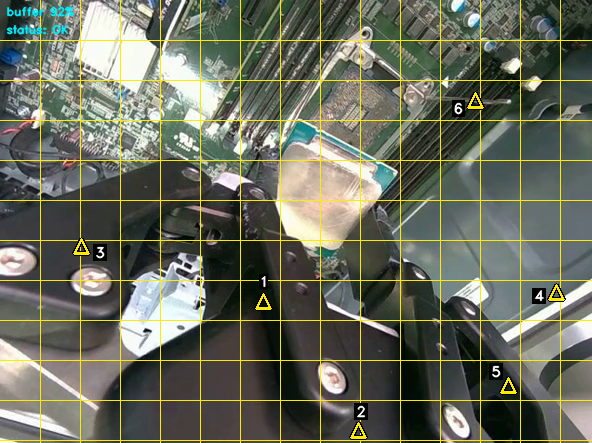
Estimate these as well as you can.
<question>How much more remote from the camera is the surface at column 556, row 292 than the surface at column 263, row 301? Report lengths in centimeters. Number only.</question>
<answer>9.1</answer>
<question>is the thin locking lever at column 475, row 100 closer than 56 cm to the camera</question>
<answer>yes</answer>
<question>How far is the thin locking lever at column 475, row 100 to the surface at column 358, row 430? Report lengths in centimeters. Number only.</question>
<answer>25.2</answer>
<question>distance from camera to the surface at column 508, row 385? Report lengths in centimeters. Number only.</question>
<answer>9.2</answer>
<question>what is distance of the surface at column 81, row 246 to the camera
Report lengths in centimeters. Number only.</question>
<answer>6.6</answer>
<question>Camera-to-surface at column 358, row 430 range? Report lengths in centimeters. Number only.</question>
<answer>6.4</answer>
